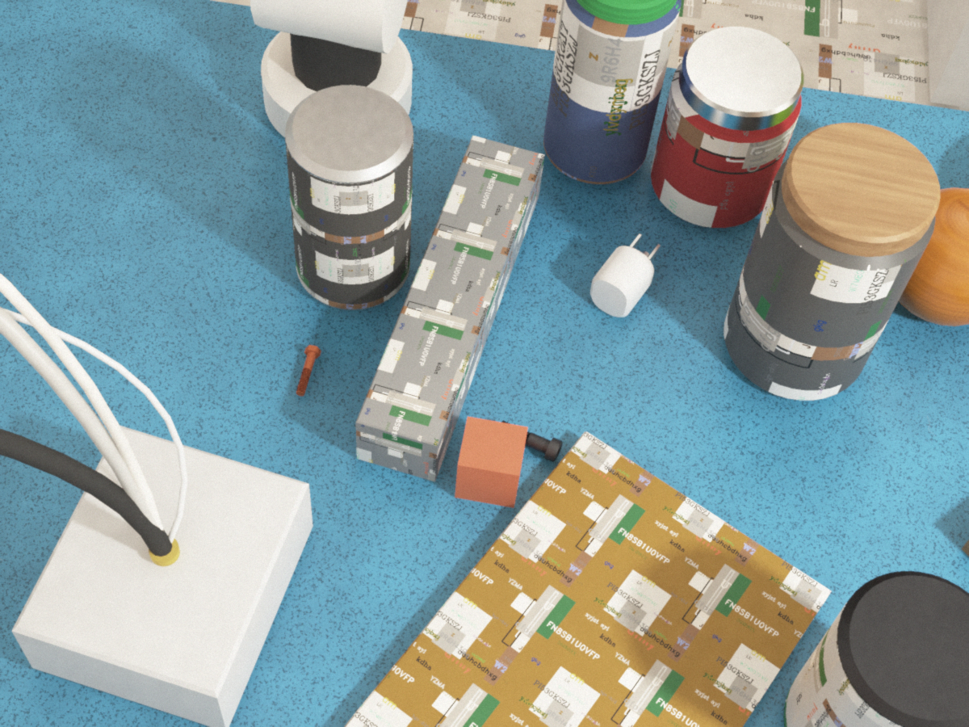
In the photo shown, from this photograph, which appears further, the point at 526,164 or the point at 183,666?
the point at 526,164

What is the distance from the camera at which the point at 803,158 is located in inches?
28.49

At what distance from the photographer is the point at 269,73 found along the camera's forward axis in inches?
34.89

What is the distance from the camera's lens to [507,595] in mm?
739

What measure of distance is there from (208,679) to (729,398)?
330mm

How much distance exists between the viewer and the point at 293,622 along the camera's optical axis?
0.736 meters

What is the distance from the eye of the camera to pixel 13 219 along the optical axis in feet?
2.822

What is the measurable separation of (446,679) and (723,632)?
0.464 feet

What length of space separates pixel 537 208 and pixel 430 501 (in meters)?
0.208

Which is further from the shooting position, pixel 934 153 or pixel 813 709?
pixel 934 153

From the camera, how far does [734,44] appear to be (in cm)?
82.7

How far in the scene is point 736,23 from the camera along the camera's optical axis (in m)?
2.131

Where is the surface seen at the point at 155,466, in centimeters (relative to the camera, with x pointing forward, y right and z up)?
(72.1, -16.2, -5.1)

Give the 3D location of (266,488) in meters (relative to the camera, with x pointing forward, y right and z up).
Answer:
(0.718, -0.107, -0.061)

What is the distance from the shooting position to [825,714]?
2.164 ft

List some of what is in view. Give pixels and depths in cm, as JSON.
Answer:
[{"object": "jar", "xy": [830, 259], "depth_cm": 71.5}, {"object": "block", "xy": [490, 462], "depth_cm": 75.0}]

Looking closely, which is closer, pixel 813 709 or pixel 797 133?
pixel 813 709

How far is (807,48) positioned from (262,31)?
1332 millimetres
